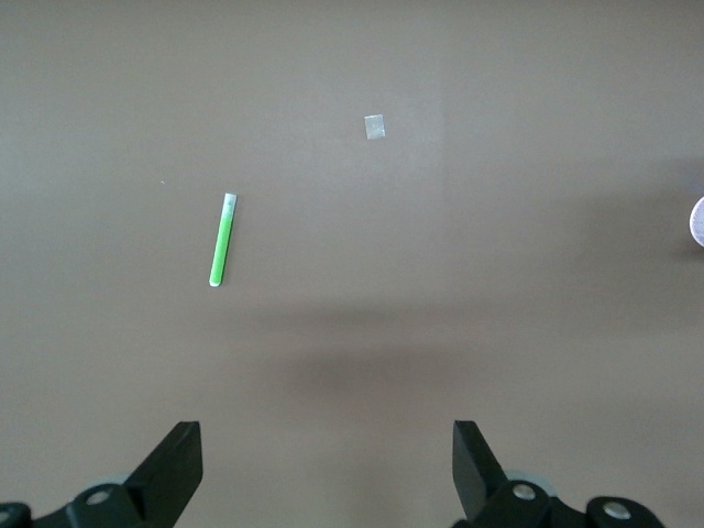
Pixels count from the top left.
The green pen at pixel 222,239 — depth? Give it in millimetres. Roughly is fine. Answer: Somewhere near 589 mm.
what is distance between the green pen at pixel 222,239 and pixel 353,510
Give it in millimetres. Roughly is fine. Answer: Roughly 453 mm in a straight line.
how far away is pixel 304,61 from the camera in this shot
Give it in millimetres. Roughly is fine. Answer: That's 559 mm.
